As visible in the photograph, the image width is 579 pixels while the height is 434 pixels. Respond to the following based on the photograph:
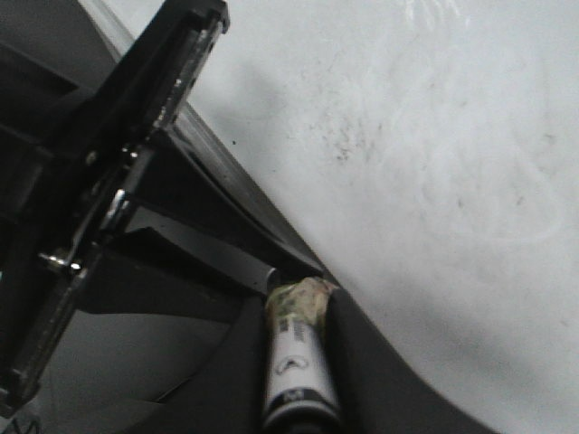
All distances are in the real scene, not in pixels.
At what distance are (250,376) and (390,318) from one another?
0.145 m

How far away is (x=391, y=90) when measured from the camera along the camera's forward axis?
19.1 centimetres

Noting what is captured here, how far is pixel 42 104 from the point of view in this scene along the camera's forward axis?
0.127 meters

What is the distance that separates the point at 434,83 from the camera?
0.178 meters

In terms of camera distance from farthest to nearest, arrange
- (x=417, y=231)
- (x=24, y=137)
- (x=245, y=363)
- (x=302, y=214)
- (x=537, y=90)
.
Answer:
1. (x=302, y=214)
2. (x=417, y=231)
3. (x=537, y=90)
4. (x=24, y=137)
5. (x=245, y=363)

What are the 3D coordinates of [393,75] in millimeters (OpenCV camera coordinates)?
(43, -56, 189)

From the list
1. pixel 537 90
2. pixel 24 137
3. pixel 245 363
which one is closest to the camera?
pixel 245 363

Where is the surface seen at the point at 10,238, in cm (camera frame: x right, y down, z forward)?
(-8.1, 0.9, 12.8)

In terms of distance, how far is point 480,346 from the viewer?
0.590 feet

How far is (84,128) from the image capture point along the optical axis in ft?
0.399

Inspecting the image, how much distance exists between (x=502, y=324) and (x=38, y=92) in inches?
7.01

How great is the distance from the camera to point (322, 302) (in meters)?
0.105

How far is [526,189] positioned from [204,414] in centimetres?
14.0

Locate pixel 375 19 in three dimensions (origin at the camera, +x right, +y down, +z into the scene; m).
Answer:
(0.036, -0.081, 0.191)

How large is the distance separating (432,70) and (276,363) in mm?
141

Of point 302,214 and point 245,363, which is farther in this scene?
point 302,214

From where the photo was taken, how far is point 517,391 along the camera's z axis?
0.172 meters

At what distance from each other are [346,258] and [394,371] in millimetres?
146

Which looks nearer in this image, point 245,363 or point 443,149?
point 245,363

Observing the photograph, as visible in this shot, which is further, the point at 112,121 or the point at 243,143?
the point at 243,143

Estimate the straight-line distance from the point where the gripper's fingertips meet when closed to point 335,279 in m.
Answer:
0.111

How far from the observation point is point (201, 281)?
156 mm

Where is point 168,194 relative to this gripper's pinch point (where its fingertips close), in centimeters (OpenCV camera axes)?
(-4.0, -3.6, 2.2)

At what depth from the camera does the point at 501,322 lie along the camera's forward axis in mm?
173

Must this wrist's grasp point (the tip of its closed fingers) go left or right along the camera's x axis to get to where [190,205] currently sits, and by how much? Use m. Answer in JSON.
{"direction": "left", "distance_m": 0.033}

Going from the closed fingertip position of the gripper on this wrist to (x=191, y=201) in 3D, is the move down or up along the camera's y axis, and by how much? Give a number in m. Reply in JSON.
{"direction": "up", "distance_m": 0.034}
